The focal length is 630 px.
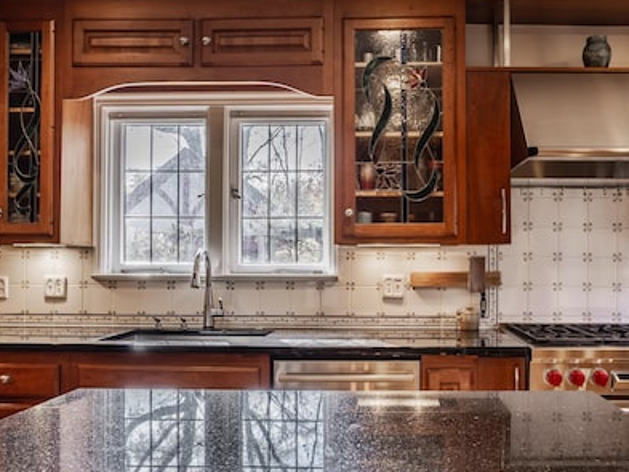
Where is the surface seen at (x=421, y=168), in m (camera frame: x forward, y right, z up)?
(2.84, 0.49, 0.31)

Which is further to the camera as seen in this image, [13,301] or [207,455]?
[13,301]

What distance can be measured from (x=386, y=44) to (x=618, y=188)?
4.50 ft

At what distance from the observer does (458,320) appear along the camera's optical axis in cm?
295

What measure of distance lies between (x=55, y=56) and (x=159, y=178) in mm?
764

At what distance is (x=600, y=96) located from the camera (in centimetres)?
266

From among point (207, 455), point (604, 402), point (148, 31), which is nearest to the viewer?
point (207, 455)

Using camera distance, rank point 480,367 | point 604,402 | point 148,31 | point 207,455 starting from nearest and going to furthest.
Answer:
point 207,455
point 604,402
point 480,367
point 148,31

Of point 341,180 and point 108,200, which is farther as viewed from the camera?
point 108,200

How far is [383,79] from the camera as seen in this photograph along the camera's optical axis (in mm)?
2878

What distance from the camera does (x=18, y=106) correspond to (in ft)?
10.2

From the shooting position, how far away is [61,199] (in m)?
3.09

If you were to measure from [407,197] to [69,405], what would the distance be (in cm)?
171

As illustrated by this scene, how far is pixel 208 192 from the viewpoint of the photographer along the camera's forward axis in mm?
3404

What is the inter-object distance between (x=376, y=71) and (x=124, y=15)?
119 centimetres

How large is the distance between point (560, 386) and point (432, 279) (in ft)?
2.87

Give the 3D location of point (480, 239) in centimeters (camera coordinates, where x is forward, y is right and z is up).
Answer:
(279, 75, -1)

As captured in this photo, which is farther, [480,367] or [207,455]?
[480,367]

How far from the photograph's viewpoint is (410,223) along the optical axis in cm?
283

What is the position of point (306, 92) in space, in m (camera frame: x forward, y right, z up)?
(2.92, -0.03, 0.66)

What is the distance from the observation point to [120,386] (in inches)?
107

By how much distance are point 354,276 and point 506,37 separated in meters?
1.37

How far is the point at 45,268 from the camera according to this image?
3.45m
